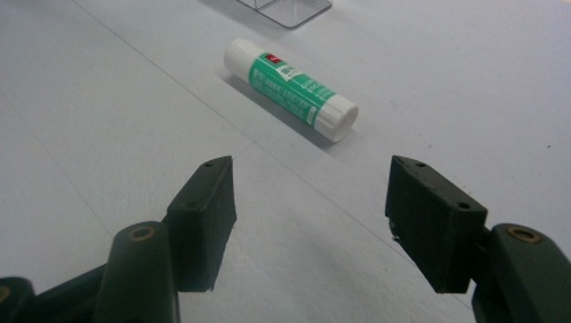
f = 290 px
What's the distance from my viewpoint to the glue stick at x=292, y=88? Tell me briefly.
17.6 centimeters.
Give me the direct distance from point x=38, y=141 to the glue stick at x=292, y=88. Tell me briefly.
I get 16.6 centimeters.
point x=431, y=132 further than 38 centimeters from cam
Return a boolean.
False
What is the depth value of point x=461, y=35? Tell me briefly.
The depth is 24.1 centimeters.
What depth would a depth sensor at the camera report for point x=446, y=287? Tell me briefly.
7.3 centimeters from the camera.
